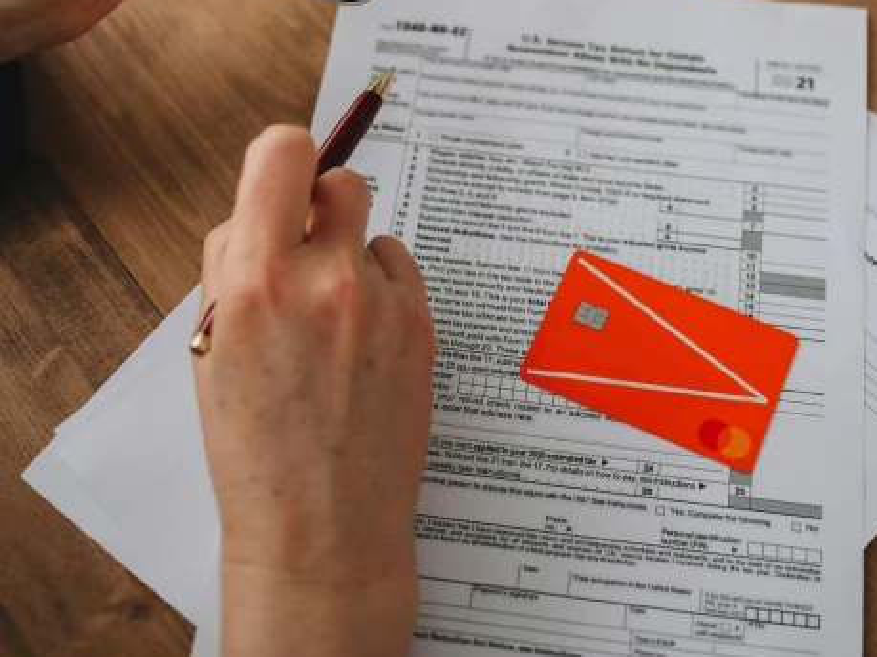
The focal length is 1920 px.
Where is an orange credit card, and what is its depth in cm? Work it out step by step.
Position in the image: (662, 360)
Endpoints: (547, 314), (774, 405)
Span in the image = sqrt((774 - 547)^2 + (405 - 314)^2) = 245 px
Real span: about 7.6 cm
Distance from the camera = focal length * real span / span in the image = 1920 * 7.6 / 245 = 59.6 cm
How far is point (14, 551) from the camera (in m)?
0.571
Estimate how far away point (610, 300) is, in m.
0.604
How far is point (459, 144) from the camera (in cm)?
63.2
